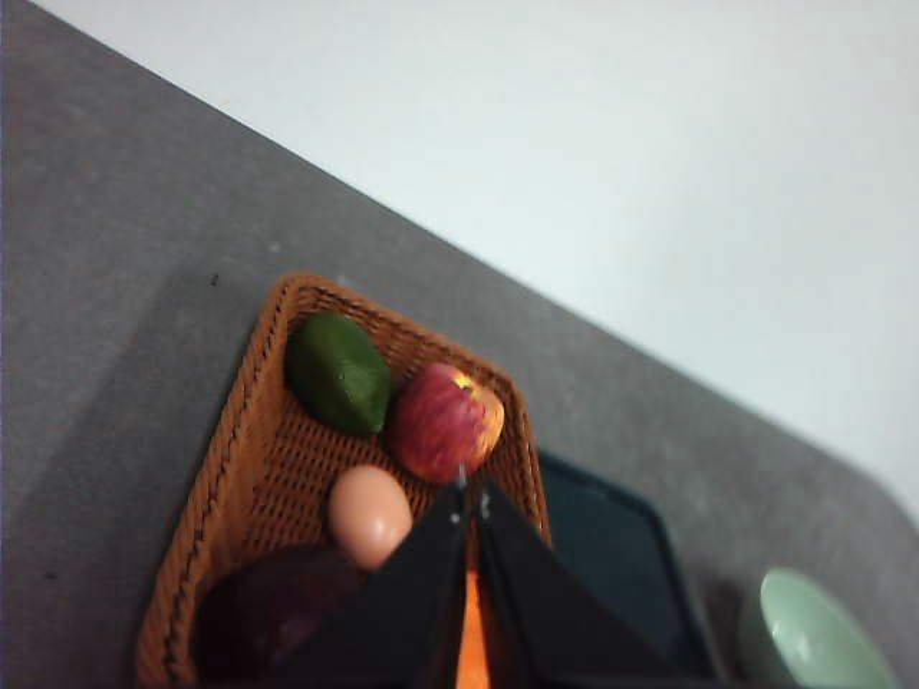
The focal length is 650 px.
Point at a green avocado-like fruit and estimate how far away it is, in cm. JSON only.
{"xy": [339, 376], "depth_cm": 39.2}
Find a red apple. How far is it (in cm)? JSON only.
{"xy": [445, 424], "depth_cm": 39.5}
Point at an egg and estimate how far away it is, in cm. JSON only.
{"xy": [368, 503], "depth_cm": 34.2}
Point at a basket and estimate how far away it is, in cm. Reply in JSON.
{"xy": [273, 460], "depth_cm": 37.5}
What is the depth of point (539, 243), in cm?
78.9
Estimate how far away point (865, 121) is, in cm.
73.2
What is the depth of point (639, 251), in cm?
80.6
